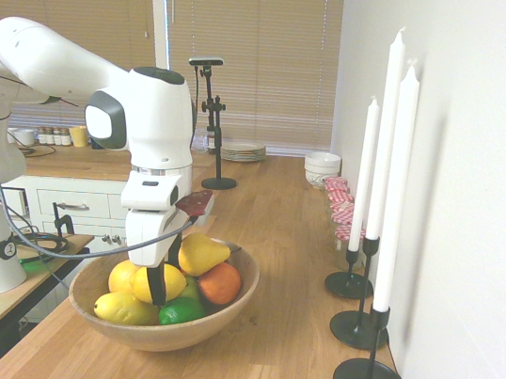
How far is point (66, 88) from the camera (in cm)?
65.5
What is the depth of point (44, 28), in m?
0.646
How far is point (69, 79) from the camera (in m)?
0.646
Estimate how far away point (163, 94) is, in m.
0.478
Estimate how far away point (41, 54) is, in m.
0.613
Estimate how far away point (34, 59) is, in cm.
61.3
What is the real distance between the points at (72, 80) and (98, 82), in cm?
4.1
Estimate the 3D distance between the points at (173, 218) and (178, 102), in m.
0.176
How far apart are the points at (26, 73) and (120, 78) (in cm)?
14.8
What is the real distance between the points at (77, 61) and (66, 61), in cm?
1.8
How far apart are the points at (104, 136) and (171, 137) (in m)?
0.103
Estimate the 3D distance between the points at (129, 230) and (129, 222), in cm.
1.1
